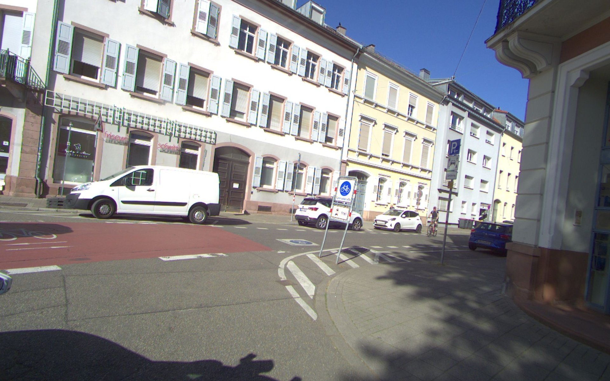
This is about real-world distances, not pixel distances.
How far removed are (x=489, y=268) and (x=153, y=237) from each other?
931cm

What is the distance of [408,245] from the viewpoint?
13.4 metres

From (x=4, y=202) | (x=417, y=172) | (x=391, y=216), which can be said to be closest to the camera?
(x=4, y=202)

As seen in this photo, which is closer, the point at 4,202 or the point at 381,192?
the point at 4,202

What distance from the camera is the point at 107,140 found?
14119 mm

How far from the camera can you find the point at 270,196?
19.6 m

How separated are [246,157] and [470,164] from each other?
2640cm

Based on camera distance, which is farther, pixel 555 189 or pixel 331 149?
pixel 331 149

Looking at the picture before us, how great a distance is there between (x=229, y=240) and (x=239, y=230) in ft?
7.94

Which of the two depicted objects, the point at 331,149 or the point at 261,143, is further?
the point at 331,149

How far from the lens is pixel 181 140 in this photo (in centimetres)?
1607

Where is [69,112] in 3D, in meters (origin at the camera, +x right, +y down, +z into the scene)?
(-10.01, -3.51, 13.25)

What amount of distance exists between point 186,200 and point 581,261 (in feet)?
35.1

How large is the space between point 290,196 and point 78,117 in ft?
38.3

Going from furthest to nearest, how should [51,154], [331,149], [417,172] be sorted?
1. [417,172]
2. [331,149]
3. [51,154]

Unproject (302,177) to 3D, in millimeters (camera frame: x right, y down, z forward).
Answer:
(-232, -1414, 21152)

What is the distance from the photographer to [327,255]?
8.77 metres

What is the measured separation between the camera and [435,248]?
44.8ft

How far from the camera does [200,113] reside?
1654cm

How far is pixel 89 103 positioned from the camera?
536 inches

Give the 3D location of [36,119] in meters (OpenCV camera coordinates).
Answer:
(-10.81, -3.08, 12.57)

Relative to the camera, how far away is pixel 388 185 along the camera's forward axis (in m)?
26.3

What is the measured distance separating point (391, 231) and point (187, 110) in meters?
14.2
